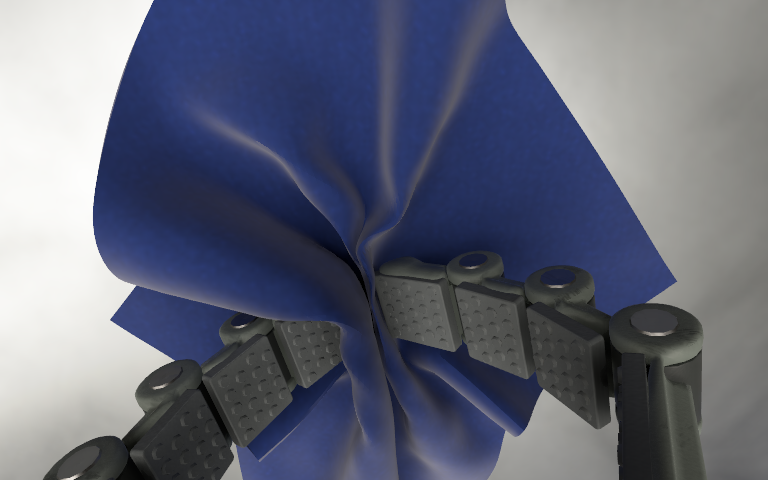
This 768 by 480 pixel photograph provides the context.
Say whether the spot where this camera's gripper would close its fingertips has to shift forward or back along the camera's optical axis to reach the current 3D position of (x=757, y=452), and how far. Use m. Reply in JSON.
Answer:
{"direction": "forward", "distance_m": 0.032}

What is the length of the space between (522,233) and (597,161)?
29mm

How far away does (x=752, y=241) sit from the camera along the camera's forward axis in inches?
5.77

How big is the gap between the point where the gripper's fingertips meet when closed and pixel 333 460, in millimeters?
64

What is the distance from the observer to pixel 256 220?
122mm

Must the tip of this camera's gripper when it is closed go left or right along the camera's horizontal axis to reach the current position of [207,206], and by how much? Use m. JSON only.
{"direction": "left", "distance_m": 0.039}

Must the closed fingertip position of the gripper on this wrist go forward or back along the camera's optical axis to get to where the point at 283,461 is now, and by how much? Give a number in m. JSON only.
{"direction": "forward", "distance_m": 0.018}

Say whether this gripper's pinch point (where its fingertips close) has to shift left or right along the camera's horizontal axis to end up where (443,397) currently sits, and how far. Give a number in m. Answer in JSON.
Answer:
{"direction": "right", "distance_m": 0.025}

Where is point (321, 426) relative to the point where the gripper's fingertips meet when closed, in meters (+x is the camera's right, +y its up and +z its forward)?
(-0.017, -0.049, 0.014)

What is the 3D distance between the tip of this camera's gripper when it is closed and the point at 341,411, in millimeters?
45

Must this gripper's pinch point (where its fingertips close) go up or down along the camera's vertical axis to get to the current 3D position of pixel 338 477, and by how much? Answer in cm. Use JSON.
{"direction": "down", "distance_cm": 6.4}

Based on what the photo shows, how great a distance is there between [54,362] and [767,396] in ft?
0.815

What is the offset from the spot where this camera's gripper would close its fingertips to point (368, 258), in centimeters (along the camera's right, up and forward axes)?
(0.1, 1.2, -2.3)

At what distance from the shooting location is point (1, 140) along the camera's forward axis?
0.122m

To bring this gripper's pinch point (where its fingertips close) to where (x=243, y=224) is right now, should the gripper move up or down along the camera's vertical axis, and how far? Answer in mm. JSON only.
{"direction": "up", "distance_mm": 20}

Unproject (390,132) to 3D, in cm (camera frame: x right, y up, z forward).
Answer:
(0.2, 2.7, 11.5)

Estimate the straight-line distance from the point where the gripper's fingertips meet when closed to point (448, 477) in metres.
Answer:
0.074

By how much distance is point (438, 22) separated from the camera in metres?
0.102

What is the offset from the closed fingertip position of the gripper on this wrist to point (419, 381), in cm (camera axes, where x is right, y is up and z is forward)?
(1.7, -3.0, 0.2)

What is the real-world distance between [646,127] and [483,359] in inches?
3.16
